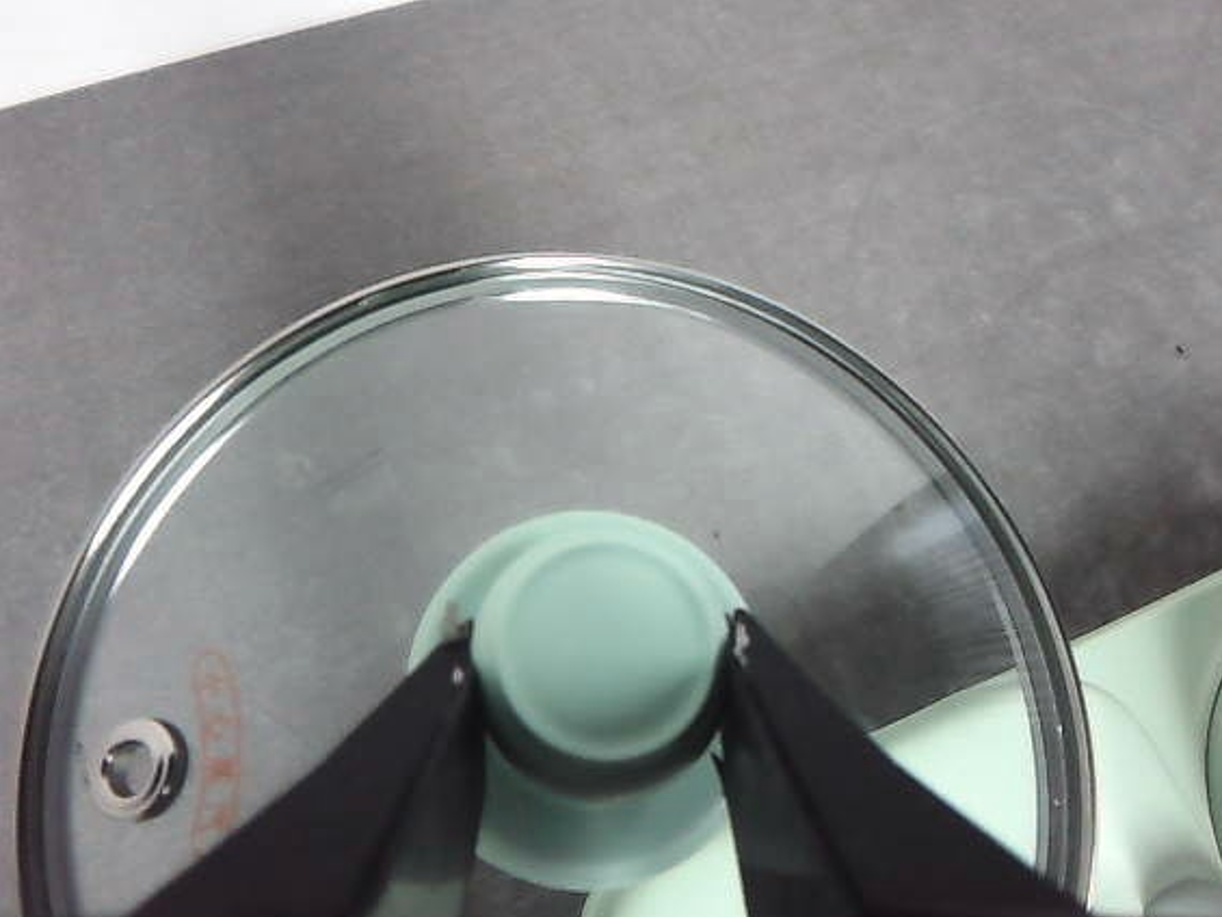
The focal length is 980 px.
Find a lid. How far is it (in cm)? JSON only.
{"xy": [554, 450], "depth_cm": 17.2}
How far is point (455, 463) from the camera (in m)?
0.165
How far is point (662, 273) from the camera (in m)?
0.174
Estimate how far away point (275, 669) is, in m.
0.150
